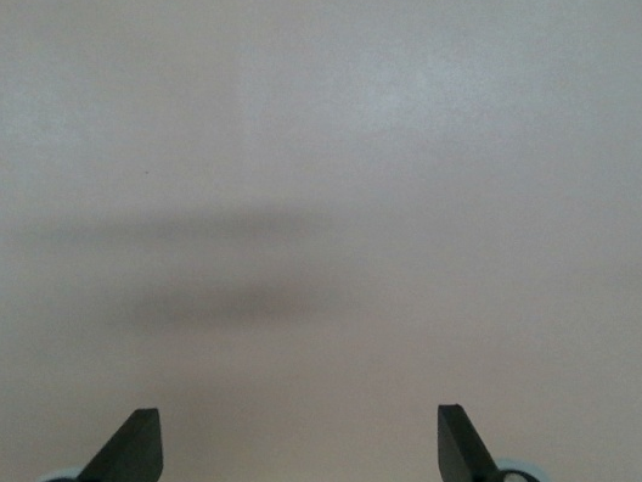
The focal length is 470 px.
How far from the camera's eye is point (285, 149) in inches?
20.98

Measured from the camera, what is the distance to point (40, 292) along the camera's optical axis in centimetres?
57.3

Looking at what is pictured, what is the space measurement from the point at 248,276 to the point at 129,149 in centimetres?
19.9

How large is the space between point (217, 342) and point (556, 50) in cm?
51.5

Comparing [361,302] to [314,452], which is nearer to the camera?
[361,302]

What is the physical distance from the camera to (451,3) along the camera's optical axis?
498 mm

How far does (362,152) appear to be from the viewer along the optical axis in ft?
1.744

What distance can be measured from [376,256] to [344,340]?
0.112 meters

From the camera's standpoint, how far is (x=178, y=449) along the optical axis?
24.03 inches

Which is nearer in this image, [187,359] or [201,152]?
[201,152]

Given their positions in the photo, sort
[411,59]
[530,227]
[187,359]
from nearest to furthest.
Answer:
[411,59], [530,227], [187,359]

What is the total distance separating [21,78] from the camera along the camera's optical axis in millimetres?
524

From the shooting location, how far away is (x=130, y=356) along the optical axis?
0.586m

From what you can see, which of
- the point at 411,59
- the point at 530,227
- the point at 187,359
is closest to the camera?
the point at 411,59

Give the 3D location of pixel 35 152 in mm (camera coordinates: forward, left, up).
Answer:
(540, 325, 101)

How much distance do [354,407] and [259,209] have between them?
0.899 ft

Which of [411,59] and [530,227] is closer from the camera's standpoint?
[411,59]

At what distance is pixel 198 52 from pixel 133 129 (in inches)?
4.46

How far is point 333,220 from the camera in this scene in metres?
0.548

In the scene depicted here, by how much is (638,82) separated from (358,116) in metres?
0.314

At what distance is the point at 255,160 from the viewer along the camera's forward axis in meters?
0.536

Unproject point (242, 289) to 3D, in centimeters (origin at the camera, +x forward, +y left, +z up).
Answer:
(56.6, 9.4, -5.7)

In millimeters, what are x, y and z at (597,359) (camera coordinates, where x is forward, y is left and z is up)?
(573, -344, -148)
